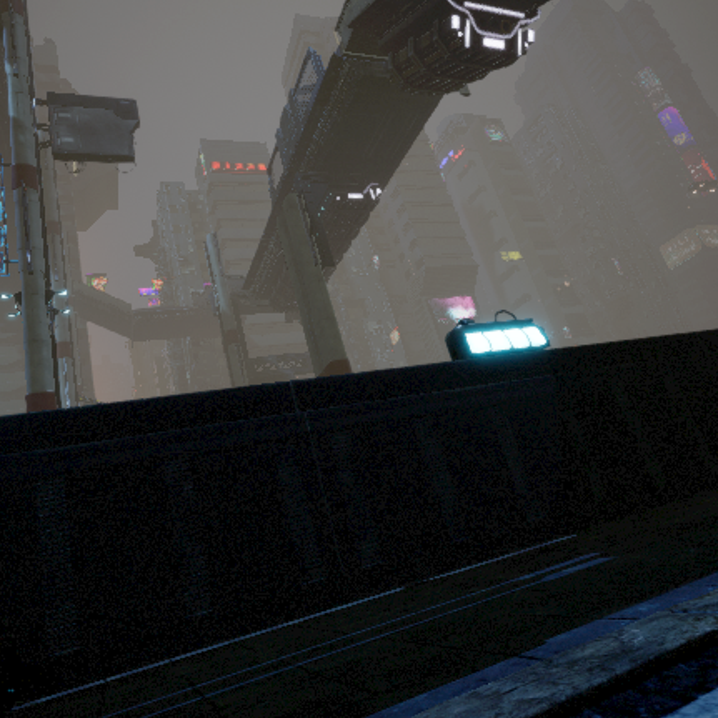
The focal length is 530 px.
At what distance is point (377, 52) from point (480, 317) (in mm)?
60703

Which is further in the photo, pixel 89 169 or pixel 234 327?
pixel 89 169

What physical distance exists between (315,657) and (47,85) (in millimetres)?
85636

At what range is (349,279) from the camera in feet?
247

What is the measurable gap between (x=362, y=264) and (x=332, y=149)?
172 ft

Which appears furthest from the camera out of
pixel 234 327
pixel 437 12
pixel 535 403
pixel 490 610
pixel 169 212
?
pixel 169 212

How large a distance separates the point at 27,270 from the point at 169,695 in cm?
1885

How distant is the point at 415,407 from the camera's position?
209 inches

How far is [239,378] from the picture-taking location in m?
35.6

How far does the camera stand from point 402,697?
5.12ft

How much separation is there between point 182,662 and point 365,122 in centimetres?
2354

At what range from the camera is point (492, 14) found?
17.1 m

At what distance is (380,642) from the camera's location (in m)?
2.43

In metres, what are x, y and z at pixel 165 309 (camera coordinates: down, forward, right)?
(-5.28, 54.26, -20.28)

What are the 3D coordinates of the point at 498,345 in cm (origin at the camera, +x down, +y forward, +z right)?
(-16, 618, 156)

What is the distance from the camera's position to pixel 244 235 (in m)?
67.1

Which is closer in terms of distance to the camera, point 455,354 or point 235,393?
point 235,393

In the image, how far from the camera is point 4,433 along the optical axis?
3918mm

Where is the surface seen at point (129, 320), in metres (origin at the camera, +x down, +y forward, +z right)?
(-3.95, 52.51, -23.44)

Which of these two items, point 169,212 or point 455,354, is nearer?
point 455,354

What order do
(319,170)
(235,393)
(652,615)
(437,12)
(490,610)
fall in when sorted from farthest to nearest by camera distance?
(319,170) → (437,12) → (235,393) → (490,610) → (652,615)

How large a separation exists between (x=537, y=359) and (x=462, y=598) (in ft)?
12.7

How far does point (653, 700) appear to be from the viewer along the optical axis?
3.98 ft
